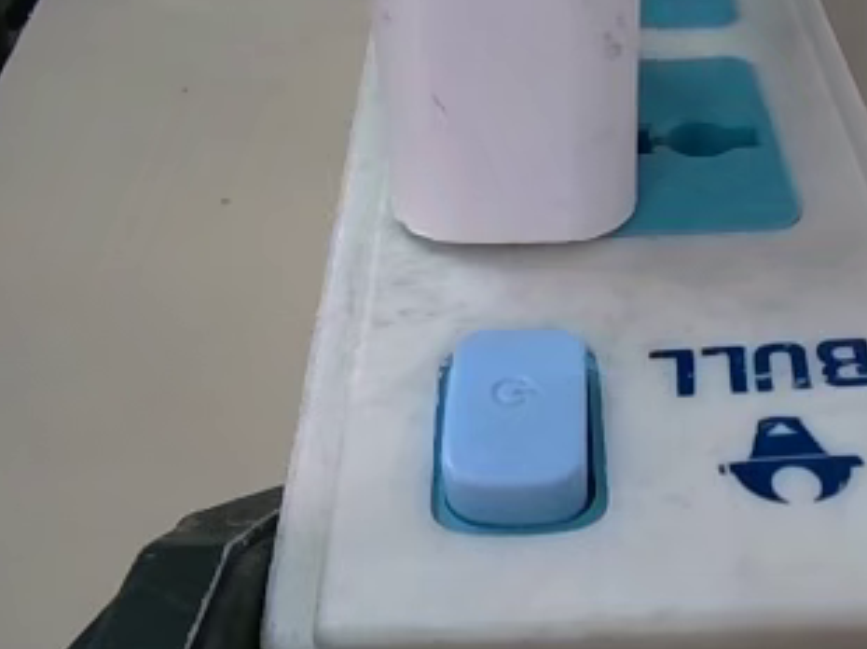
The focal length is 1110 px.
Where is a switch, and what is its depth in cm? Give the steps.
Location: (516, 446)
Endpoints: (443, 429), (588, 429)
Apparent size = 588 − 443 = 145 px
True size ≈ 1.1 cm
Distance from the camera = focal length × true size ÷ apparent size = 1110 × 1.1 ÷ 145 = 8.4 cm
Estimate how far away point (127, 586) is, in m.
0.07
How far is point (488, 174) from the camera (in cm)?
9.6
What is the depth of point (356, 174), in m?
0.11
